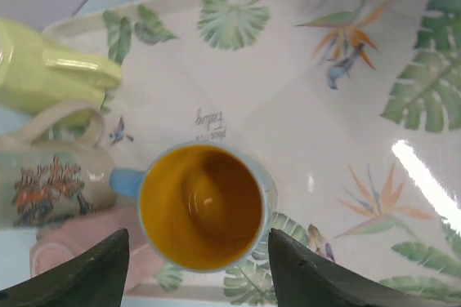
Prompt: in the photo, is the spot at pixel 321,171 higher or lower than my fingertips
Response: Higher.

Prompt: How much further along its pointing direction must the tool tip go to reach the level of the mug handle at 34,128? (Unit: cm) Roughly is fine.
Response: 13 cm.

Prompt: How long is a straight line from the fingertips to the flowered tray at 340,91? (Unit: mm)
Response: 213 mm.

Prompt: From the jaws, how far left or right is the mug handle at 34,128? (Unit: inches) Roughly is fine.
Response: Left: 5 in.

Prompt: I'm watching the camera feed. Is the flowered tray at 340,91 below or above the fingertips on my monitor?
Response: Above.

